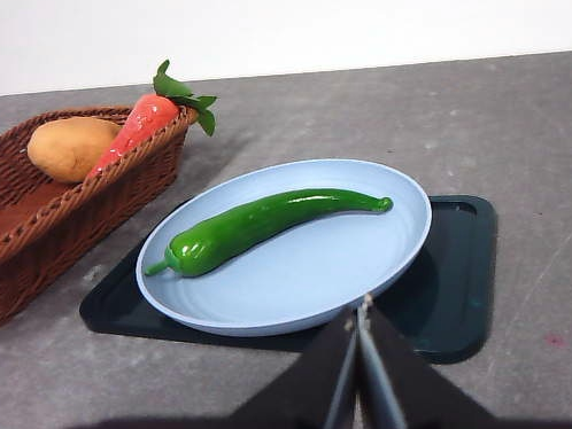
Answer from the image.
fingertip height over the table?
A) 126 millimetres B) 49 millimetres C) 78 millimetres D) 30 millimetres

A

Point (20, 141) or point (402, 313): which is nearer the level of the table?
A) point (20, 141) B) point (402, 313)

B

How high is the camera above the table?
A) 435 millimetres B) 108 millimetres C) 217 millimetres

C

